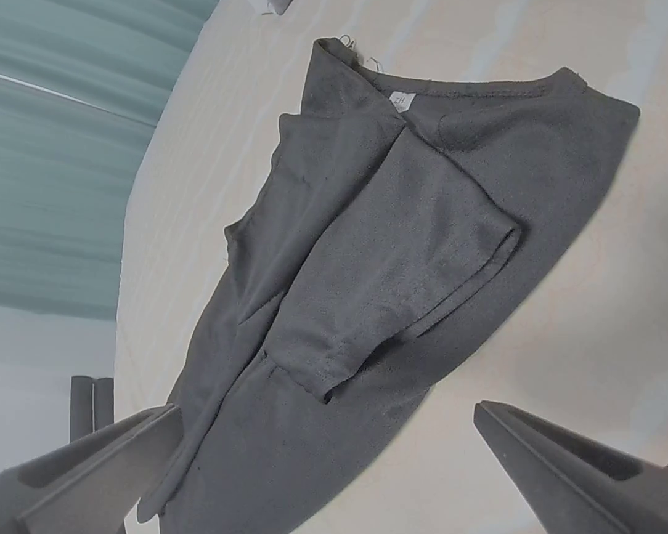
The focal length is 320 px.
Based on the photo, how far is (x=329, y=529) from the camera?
162mm

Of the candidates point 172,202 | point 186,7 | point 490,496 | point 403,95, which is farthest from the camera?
point 186,7

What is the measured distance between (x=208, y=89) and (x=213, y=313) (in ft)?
1.680

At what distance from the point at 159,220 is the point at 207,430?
0.500 metres

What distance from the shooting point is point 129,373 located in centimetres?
61.9

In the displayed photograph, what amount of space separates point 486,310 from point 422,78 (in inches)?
5.55

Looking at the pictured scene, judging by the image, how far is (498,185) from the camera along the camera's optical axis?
12.1 centimetres

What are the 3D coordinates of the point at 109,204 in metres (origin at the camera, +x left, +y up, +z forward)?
(1.360, 0.369, 1.667)

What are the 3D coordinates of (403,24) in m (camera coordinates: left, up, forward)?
(-0.051, 0.171, 0.189)

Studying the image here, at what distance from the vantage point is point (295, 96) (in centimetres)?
27.9

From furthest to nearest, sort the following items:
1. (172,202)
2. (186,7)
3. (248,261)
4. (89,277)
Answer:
(89,277) > (186,7) > (172,202) > (248,261)

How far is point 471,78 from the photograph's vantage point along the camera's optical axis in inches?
5.80

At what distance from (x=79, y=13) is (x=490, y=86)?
1.729m

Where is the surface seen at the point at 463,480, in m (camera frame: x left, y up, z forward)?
(-0.056, -0.091, 0.118)

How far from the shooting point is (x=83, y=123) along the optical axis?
49.63 inches

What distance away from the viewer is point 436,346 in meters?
0.129

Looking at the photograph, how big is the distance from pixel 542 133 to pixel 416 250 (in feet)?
0.234

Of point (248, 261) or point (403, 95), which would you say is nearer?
point (403, 95)

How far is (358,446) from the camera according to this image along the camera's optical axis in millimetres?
151

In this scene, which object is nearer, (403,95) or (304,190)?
(403,95)

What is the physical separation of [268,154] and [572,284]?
0.272m

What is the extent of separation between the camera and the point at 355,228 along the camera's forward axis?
17.1cm

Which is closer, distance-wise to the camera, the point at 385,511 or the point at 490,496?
the point at 490,496
